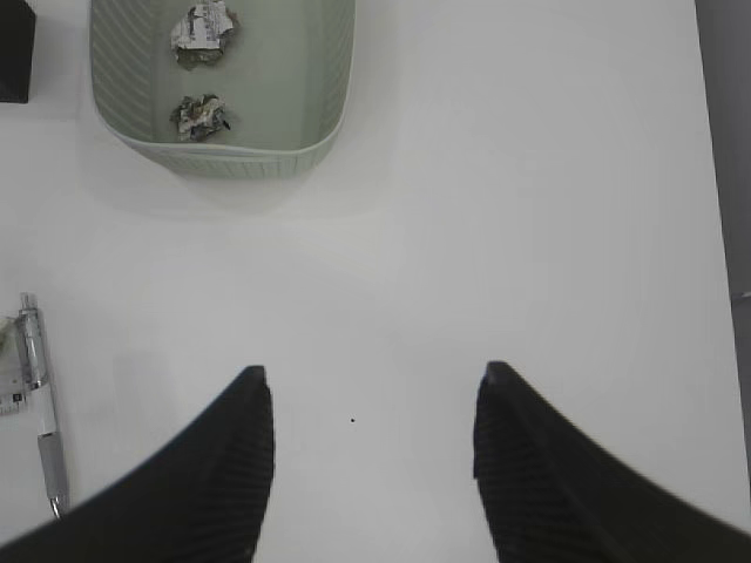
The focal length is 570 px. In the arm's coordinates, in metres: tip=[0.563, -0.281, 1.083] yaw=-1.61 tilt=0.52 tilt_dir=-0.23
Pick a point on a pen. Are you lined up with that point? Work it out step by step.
Pen: pixel (32, 351)
Where the gripper would land: (320, 330)
Error right in the image ≈ -0.191 m
Error up in the image ≈ -0.011 m
Image right, in the arm's axes = (cos(yaw), sin(yaw)) = (cos(-1.61), sin(-1.61)) = (-0.039, -0.999)
Image up, in the arm's axes = (-sin(yaw), cos(yaw)) = (0.999, -0.039)
Move = error right × image right + error up × image up = -0.191 × (-0.039, -0.999) + (-0.011) × (0.999, -0.039) = (-0.004, 0.191) m
New position = tip + move = (0.563, -0.281) + (-0.004, 0.191) = (0.559, -0.090) m
Length of the move = √((-0.004)² + 0.191²) = 0.191 m
Lined up (within 0.02 m)? 0.191 ≥ 0.02, so no
